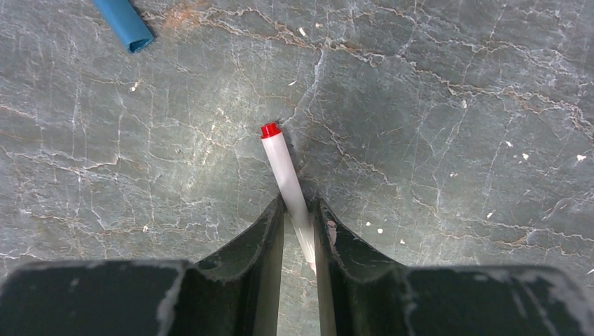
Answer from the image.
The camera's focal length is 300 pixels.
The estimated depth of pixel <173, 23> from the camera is 12.9 centimeters.
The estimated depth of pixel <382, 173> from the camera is 14.6 centimeters.
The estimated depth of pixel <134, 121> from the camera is 14.1 centimeters.
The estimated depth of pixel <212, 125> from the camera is 14.1 centimeters.
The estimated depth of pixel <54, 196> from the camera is 15.2 centimeters.
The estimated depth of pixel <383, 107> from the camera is 13.7 centimeters.
